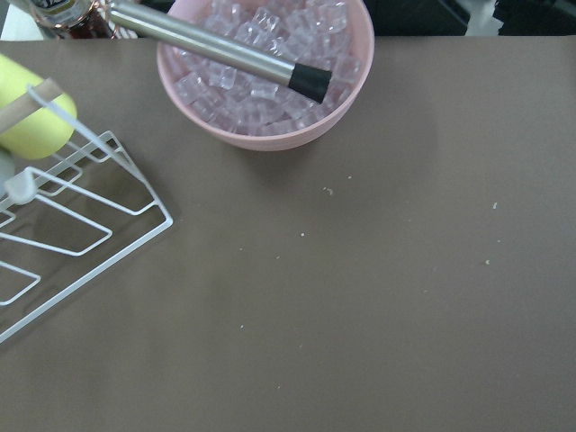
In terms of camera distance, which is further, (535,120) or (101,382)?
(535,120)

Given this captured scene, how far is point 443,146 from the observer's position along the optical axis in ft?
1.428

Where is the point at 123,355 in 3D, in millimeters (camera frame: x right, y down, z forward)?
(-160, 133, 405)

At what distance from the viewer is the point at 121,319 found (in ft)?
1.357

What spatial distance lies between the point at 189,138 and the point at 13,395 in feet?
1.010

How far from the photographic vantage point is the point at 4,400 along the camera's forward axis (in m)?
0.402

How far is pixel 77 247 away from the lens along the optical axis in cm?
43.4

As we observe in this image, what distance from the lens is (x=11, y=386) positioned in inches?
15.95

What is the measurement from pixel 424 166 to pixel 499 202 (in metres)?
0.082

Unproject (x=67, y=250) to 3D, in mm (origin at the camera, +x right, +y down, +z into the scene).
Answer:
(-227, 33, 431)

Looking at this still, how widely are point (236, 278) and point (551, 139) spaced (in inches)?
13.86

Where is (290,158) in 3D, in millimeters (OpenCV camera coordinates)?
(2, -63, 442)

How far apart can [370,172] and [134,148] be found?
254 mm

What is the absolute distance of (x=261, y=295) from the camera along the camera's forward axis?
16.18 inches

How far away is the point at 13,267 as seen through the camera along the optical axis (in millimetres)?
406

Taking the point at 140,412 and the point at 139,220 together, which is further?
the point at 139,220

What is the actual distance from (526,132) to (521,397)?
0.259 metres

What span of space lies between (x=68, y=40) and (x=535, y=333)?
59.6 centimetres

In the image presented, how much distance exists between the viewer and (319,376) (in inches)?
15.36

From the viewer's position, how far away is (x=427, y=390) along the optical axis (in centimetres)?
38.2
